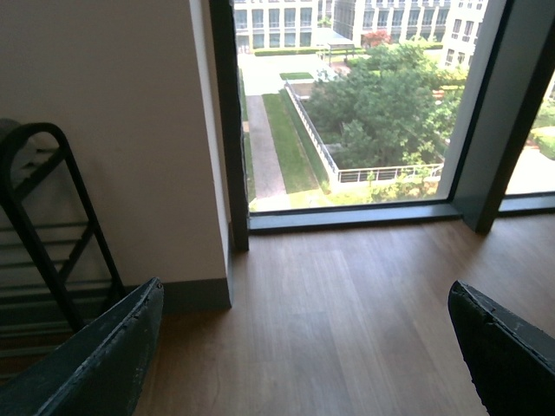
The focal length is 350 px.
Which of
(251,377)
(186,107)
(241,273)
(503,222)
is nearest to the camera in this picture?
(186,107)

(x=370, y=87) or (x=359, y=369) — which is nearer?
(x=359, y=369)

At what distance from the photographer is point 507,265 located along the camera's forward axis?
102.8cm

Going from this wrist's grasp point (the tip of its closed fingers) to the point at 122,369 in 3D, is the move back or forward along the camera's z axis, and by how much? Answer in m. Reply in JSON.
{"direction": "back", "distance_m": 0.023}

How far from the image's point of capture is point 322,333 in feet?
2.72

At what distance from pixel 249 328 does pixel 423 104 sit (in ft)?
2.71

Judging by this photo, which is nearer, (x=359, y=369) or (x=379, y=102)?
(x=359, y=369)

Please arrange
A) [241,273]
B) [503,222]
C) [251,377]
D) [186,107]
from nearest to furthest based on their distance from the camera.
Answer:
[186,107], [251,377], [241,273], [503,222]

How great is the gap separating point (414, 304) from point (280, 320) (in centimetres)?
35.5

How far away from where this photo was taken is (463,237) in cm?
114.0

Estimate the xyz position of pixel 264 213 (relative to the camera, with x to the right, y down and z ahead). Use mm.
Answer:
(-44, 5, 1187)

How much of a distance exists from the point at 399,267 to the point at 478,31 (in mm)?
700

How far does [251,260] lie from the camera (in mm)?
1041

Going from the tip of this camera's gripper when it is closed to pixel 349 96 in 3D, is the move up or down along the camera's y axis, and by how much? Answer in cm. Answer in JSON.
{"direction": "up", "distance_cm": 35.9}

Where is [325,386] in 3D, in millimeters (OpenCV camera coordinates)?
(101, 366, 721)

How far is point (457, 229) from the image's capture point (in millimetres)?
1180

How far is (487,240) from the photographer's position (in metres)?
1.13

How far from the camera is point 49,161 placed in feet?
1.70

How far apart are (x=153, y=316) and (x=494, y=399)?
3.42 inches

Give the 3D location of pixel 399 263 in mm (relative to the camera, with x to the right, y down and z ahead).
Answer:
(366, 156, 1038)

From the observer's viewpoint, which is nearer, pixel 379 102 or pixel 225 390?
pixel 225 390

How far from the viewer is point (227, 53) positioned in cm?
76.3

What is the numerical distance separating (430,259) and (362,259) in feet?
0.69

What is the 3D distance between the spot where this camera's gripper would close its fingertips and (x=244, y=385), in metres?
0.72

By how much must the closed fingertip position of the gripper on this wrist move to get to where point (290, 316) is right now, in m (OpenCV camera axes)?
(0.023, 0.242, 0.770)

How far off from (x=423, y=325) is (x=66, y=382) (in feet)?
3.01

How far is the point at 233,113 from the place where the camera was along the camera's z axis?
2.770ft
